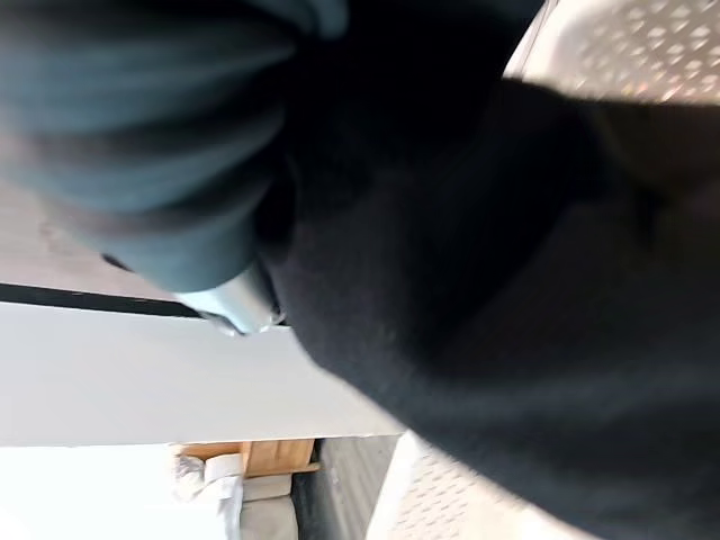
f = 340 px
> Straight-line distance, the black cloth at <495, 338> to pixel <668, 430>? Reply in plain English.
I'd say 40 mm.
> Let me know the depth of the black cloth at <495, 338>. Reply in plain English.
Looks like 66 mm.
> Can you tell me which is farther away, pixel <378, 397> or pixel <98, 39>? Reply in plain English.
The farther one is pixel <378, 397>.
